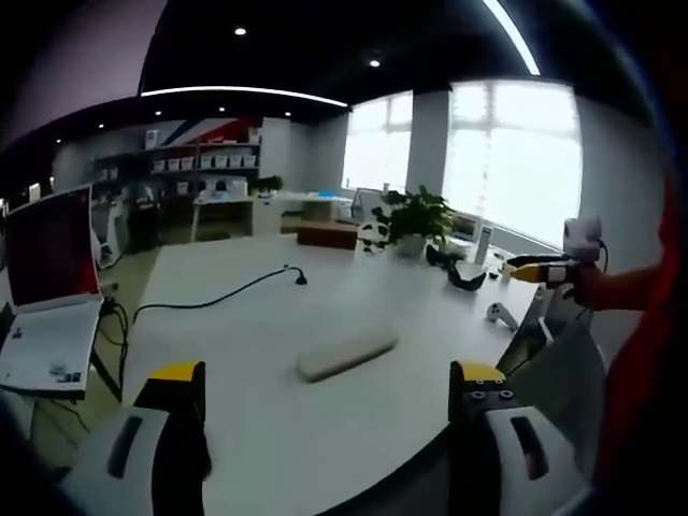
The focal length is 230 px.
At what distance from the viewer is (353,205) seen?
3516 millimetres

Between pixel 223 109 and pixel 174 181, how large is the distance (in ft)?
7.529

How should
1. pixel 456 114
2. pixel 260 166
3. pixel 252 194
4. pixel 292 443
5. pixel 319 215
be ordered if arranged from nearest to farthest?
pixel 292 443 < pixel 456 114 < pixel 252 194 < pixel 319 215 < pixel 260 166

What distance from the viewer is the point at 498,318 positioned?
0.583m

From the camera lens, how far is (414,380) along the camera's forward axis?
390 mm

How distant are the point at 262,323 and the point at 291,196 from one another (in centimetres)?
344.7

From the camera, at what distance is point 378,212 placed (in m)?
1.123

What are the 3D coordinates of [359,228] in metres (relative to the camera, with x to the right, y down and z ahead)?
(0.125, -0.169, 1.203)

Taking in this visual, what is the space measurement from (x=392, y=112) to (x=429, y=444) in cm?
428.8

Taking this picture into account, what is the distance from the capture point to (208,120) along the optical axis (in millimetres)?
4457

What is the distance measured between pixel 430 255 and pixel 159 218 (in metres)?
4.584

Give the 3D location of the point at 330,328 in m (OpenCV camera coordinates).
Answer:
(-0.014, 0.167, 0.539)

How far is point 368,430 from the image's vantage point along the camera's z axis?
0.284m

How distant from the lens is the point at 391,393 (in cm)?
35.7

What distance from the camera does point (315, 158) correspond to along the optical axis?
5682mm

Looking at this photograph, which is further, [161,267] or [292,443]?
[161,267]

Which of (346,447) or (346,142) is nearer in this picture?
(346,447)

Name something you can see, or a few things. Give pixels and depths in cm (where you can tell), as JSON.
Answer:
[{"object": "black cable", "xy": [217, 299]}, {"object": "potted plant", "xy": [412, 218], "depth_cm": 107.2}, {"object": "cutlery case", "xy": [346, 356], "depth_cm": 44.8}, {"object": "laptop", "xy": [47, 290]}]
